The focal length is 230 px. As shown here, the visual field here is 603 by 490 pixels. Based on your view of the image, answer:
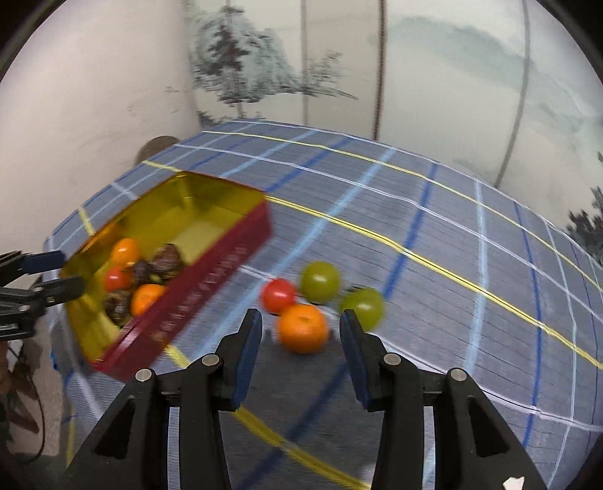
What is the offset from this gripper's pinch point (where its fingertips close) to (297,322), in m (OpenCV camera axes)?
(-0.002, 0.011, 0.029)

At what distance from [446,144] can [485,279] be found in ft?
2.141

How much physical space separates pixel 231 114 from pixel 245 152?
1.177 metres

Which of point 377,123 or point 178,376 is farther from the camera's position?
point 377,123

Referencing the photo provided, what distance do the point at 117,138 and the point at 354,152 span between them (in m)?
1.618

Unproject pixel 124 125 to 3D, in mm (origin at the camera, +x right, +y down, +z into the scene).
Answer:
(-1205, -897, 1073)

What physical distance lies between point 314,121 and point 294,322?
112.3 centimetres

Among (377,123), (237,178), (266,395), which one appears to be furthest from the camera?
(377,123)

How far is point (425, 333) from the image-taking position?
6.79 inches

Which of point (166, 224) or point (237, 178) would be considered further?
point (237, 178)

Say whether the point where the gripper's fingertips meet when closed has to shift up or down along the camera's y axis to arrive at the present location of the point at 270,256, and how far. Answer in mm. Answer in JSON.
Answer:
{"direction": "up", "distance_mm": 35}

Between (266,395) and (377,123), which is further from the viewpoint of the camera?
(377,123)

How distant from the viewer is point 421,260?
22.9 centimetres

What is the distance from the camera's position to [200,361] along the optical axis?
0.072m

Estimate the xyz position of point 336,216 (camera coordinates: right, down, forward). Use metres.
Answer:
(0.046, -0.049, 0.283)

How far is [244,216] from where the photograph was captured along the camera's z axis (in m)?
0.207

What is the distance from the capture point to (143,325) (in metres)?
0.140

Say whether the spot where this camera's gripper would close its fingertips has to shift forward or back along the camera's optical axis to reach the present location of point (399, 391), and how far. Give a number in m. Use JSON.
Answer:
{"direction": "back", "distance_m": 0.071}

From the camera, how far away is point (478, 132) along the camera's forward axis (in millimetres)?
508

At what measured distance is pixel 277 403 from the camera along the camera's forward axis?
0.141 metres

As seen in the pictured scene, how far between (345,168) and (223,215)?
22.2 cm

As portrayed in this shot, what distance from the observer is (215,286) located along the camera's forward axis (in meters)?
0.203

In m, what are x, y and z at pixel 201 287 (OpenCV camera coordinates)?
(-0.084, 0.027, 0.187)

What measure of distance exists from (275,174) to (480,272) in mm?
334

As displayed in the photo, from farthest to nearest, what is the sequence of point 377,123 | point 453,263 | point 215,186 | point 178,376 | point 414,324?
point 377,123 → point 215,186 → point 453,263 → point 414,324 → point 178,376

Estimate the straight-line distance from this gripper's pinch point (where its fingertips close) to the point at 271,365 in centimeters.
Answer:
6.1

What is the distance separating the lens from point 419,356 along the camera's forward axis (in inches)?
6.26
